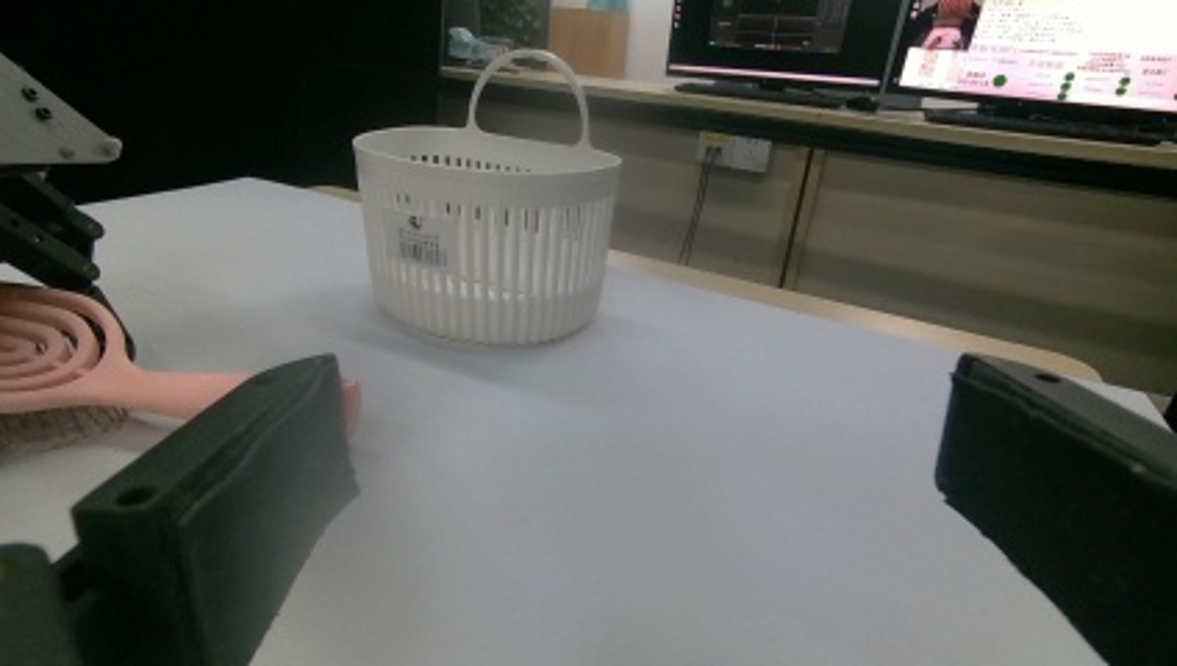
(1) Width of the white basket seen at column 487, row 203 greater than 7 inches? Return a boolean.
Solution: false
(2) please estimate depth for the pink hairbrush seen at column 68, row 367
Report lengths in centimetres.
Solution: 24.0 centimetres.
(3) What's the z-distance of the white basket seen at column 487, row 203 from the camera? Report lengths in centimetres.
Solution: The white basket seen at column 487, row 203 sits about 30.3 centimetres away.
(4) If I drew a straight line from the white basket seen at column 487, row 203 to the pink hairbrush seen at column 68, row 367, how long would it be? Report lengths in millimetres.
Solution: Just about 187 millimetres.
